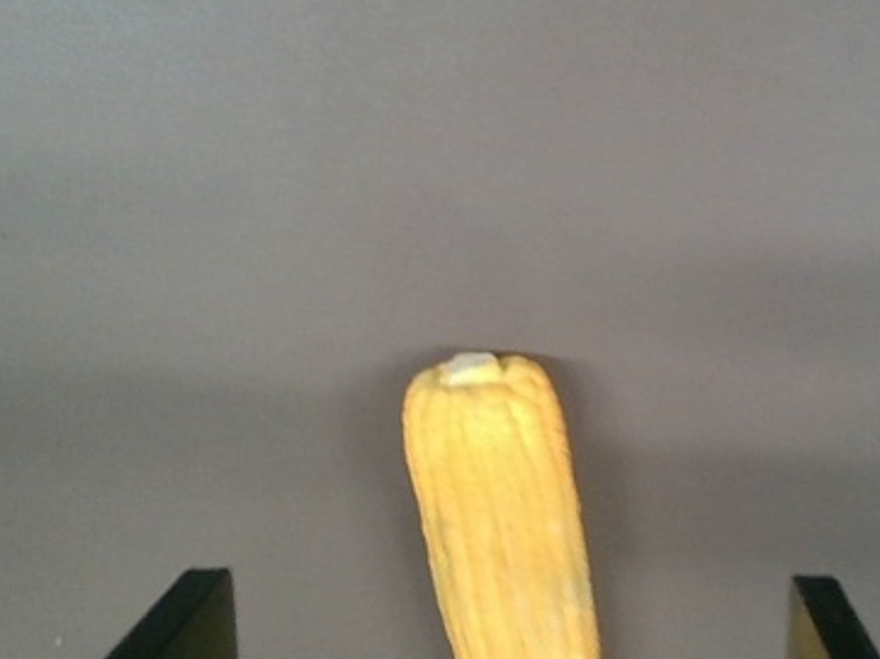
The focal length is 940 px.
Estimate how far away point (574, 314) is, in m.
0.32
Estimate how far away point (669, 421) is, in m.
0.33
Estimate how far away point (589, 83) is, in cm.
30.8
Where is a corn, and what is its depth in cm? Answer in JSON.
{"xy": [487, 446], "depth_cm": 28.0}
